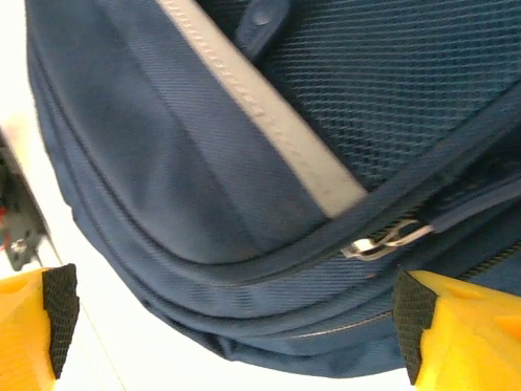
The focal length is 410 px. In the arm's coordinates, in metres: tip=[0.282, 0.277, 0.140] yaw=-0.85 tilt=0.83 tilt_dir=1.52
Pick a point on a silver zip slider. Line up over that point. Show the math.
Silver zip slider: pixel (365, 248)
Where the gripper would land: (277, 273)
Error right in the picture ≈ 0.020 m
Error up in the picture ≈ 0.008 m
Picture right, in the arm's axes = (cos(yaw), sin(yaw)) = (cos(-0.85), sin(-0.85)) = (0.660, -0.751)
Picture up, in the arm's axes = (-sin(yaw), cos(yaw)) = (0.751, 0.660)
Move = error right * picture right + error up * picture up = 0.020 * (0.660, -0.751) + 0.008 * (0.751, 0.660) = (0.019, -0.010) m
New position = tip + move = (0.282, 0.277) + (0.019, -0.010) = (0.301, 0.267) m
Length of the move = sqrt(0.019^2 + (-0.010)^2) = 0.021 m
Lined up to begin with (within 0.02 m)? 0.021 >= 0.02, so no
